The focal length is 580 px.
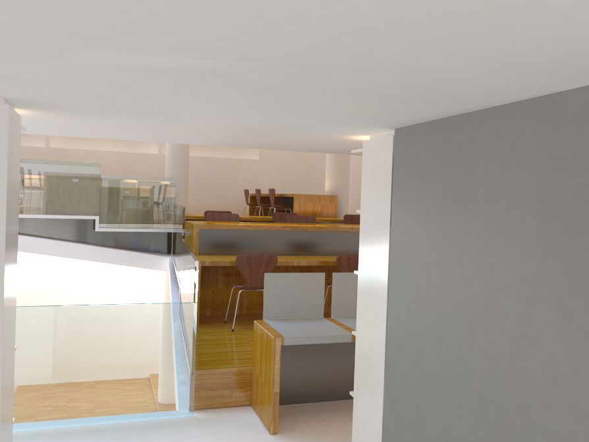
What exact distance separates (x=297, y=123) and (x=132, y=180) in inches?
254

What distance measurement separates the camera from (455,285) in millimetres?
2233

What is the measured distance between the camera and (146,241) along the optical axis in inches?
355

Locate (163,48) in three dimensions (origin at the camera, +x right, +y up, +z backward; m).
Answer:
(-0.32, 0.42, -1.40)

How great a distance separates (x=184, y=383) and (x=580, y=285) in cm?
288

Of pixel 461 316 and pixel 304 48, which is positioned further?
pixel 461 316

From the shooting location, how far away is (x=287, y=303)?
4201 mm

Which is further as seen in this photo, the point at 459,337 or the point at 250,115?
the point at 250,115

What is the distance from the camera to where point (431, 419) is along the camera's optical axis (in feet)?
7.80

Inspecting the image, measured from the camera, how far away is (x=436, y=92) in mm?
1809

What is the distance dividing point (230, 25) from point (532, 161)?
1.12 metres

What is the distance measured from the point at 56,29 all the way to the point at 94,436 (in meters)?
2.95

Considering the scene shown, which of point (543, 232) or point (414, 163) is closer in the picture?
point (543, 232)

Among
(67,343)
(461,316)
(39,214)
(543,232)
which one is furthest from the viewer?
(39,214)

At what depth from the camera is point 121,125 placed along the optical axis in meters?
3.01

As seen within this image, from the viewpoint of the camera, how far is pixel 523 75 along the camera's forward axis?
5.04 feet

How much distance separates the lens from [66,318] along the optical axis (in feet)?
12.0

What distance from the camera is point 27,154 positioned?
11615 mm

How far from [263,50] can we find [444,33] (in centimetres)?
43

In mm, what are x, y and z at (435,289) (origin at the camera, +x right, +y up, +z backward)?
(575, -280, -2366)

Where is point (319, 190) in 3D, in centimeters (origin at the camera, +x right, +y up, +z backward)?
(58, 72, -1352)

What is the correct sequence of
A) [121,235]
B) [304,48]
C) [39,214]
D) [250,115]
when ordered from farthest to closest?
[121,235] > [39,214] > [250,115] > [304,48]

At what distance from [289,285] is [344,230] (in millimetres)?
2288
